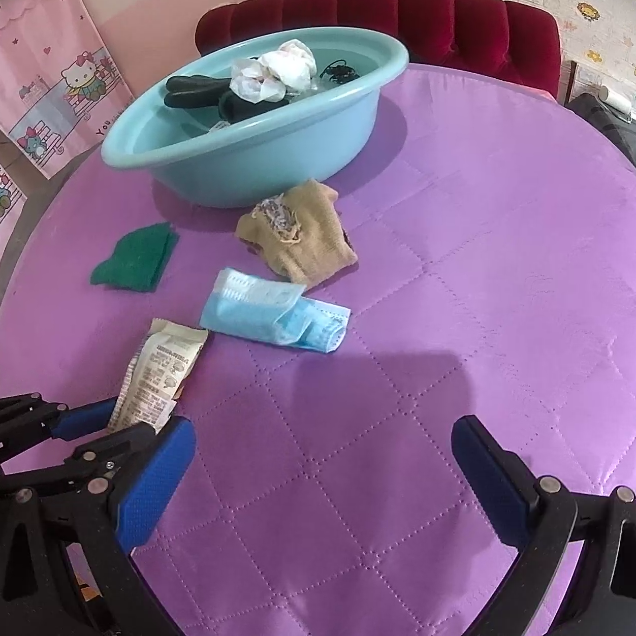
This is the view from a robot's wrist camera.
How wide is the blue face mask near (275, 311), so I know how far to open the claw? Approx. 3 cm.
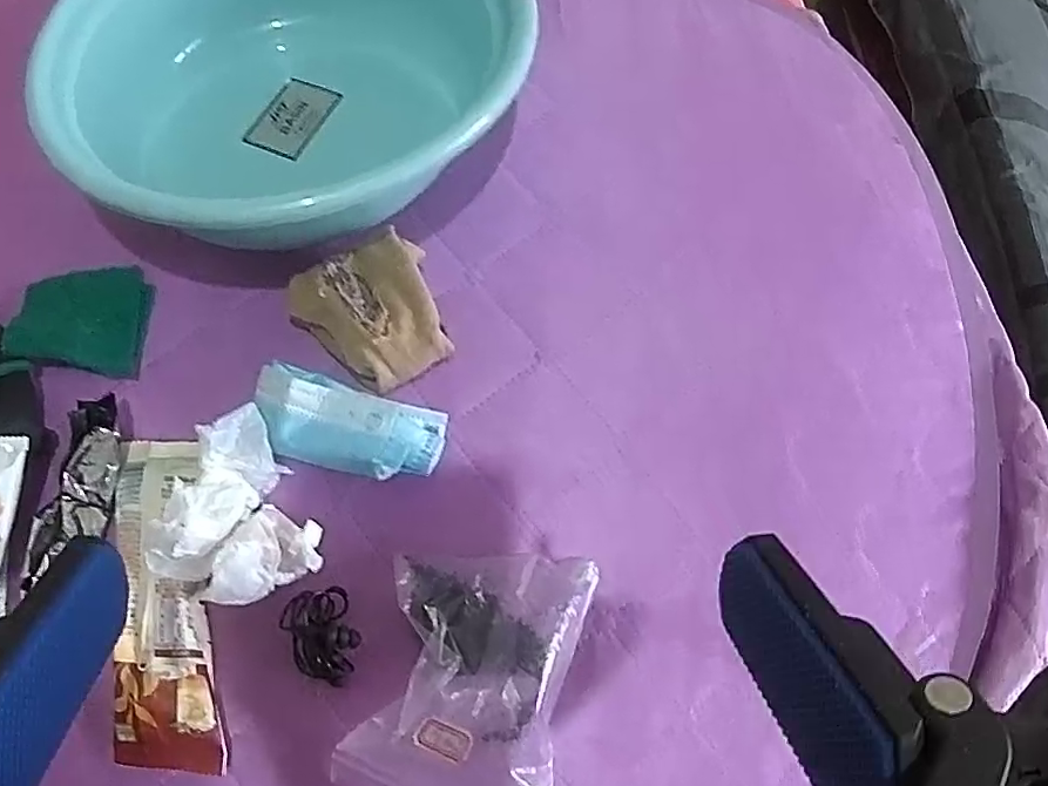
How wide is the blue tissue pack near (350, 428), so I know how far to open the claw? Approx. 4 cm.
